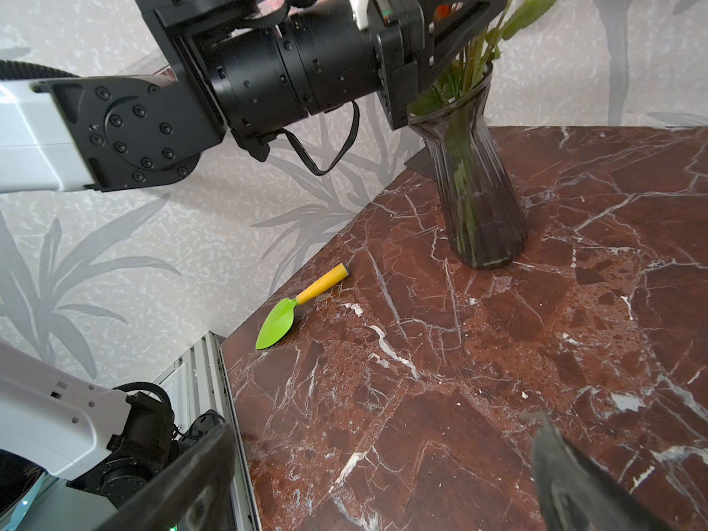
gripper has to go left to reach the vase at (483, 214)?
No
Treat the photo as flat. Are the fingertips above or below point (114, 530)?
Above
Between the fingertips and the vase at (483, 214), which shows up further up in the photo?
The vase at (483, 214)
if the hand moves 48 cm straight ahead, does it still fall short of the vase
No
